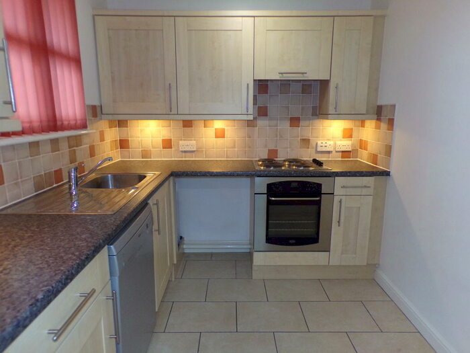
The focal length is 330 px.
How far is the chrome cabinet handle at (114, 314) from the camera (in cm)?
122.1
